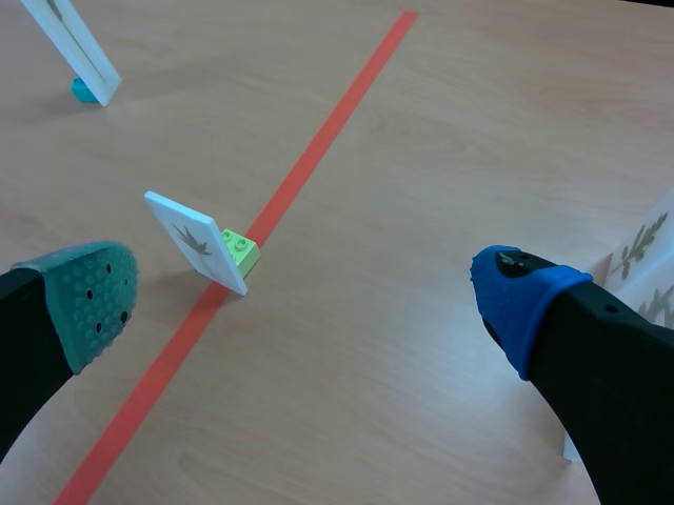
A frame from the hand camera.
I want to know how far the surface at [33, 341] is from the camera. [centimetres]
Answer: 8.3 cm
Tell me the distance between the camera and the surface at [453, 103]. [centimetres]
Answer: 42.4 cm
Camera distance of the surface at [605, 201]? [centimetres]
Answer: 34.9 cm
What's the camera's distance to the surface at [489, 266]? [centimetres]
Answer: 10.4 cm
